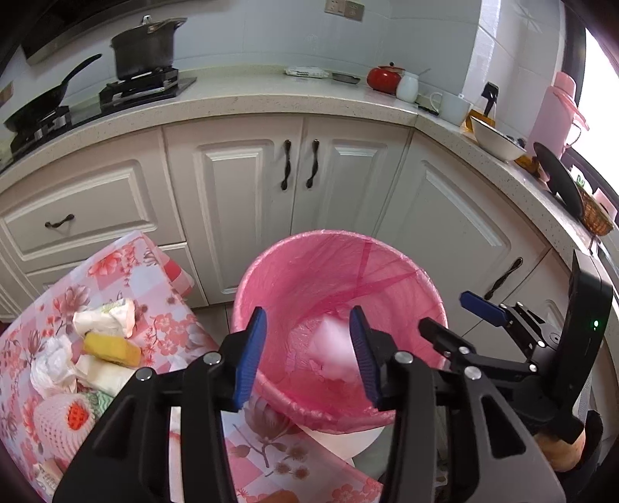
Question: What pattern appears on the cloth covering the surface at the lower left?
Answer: The cloth has a floral pattern.

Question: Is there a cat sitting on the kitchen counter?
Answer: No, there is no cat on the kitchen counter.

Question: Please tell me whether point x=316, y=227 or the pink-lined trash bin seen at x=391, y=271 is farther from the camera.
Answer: Point x=316, y=227.

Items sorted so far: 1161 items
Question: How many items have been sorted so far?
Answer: So far, 1161 items have been sorted.

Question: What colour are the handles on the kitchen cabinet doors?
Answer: The handles on the cabinet doors are black.

